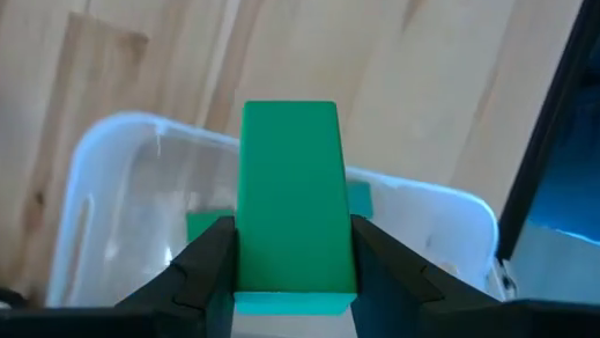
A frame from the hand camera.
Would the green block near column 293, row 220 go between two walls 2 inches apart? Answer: Yes
